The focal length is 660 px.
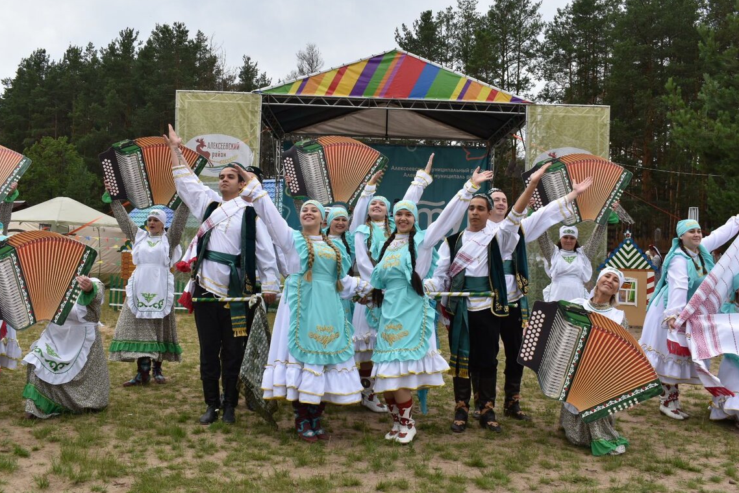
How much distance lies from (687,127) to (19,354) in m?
16.0

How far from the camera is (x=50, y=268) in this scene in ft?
15.5

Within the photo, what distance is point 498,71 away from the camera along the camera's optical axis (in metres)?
26.7

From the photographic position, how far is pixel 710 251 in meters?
5.82

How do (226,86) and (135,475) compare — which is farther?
(226,86)

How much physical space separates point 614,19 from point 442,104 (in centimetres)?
1543

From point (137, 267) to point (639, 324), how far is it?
29.9ft

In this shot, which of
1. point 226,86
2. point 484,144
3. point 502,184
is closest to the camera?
point 484,144

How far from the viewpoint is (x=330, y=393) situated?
173 inches

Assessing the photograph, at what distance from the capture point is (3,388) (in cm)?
590

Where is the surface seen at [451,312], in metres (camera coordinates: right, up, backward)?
(0.61, -0.48, -4.91)

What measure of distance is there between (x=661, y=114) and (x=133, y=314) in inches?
864

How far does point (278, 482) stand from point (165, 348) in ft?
10.2

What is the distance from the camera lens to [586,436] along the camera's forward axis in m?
4.62

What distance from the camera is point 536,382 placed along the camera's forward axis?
275 inches

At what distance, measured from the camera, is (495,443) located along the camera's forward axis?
4681mm

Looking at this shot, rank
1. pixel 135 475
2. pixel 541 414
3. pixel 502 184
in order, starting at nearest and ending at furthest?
pixel 135 475, pixel 541 414, pixel 502 184

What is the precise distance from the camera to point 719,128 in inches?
615

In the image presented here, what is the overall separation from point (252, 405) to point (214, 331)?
1.98ft

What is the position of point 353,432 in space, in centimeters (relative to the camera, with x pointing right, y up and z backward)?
(-12, -138, -490)

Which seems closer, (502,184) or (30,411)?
(30,411)

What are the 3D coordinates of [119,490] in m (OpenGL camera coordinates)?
(-1.33, -1.31, -3.55)

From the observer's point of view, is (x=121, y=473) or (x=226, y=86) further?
(x=226, y=86)
